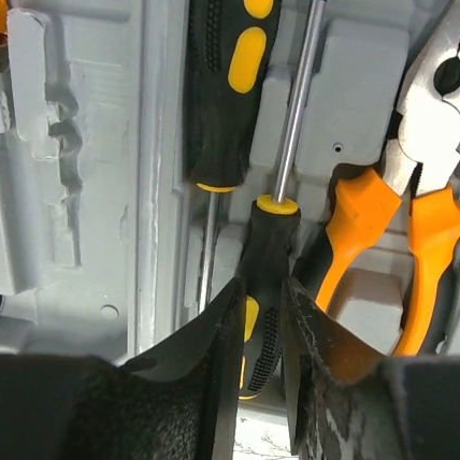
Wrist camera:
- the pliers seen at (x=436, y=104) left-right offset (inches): right: 2.2
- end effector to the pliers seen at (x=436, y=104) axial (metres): 0.035
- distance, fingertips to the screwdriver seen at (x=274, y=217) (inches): 1.0
